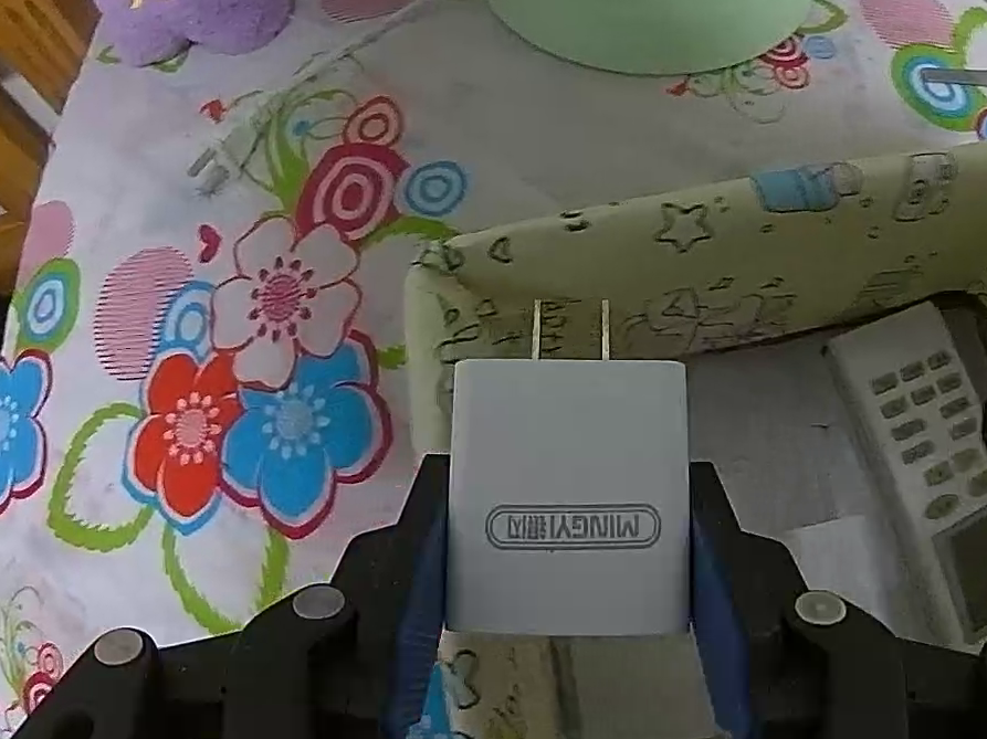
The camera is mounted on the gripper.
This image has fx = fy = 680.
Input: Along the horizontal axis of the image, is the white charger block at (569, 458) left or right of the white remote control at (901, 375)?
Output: left
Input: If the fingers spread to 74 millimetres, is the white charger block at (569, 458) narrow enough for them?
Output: yes
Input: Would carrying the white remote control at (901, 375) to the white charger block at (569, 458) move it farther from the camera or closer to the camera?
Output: closer
